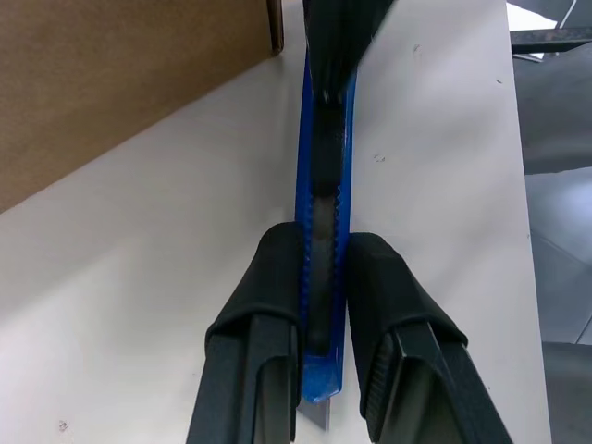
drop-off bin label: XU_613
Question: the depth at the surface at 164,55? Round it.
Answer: About 0.10 m

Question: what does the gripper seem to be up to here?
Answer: gripping or handling a utility knife

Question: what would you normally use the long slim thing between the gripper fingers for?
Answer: cutting things like paper or tape

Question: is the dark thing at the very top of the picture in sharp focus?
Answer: no, it's blurry compared with the rest of the shot.

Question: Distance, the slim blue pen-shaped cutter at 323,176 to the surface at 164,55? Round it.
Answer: About 0.05 m

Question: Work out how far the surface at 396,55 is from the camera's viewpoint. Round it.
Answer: About 0.12 m

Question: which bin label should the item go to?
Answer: it should go to the bin labelled XU_613.

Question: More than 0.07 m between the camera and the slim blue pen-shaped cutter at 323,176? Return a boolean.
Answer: True

